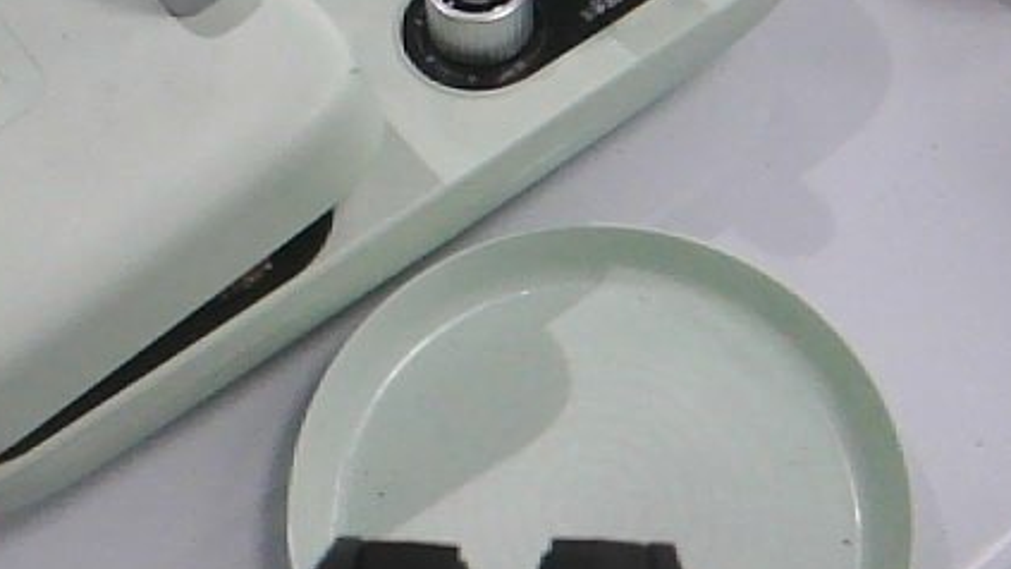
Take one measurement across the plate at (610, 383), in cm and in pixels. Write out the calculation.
Real size ≈ 18.4 cm
Edges: (293, 563), (899, 449)
Apparent size = √((899 - 293)² + (563 - 449)²) = 617 px
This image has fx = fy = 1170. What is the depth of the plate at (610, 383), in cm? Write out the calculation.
Depth = focal length × real size / apparent size = 1170 × 18.4 / 617 = 34.9 cm
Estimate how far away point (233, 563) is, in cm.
36.4
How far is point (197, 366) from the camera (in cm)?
33.5
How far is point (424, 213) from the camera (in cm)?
35.6
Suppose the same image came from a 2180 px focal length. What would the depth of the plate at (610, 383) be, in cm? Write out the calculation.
Depth = focal length × real size / apparent size = 2180 × 18.4 / 617 = 65.0 cm
